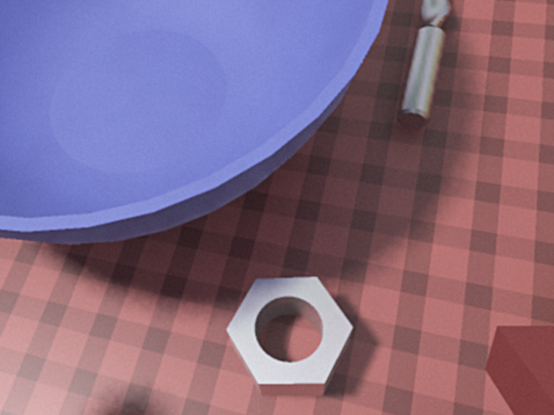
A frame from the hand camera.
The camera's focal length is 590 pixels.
How far do the fingertips need to slide left or right to match up with the drill bit at (429, 41), in cm?

right: 6.9

Relative to my gripper, is the nut on the left or the right?

right

How much further along its pointing direction must the tool tip go to reach the level of the drill bit at (429, 41), in cm?

10.0

In the image from the wrist camera, what shift lines the gripper up on the spot at pixel (233, 405), in cm?

right: 0.8, down: 3.9

Please give the horizontal and the vertical move that line up the jaws with the spot at pixel (176, 48). I need it in cm.

left: 0.9, up: 3.0

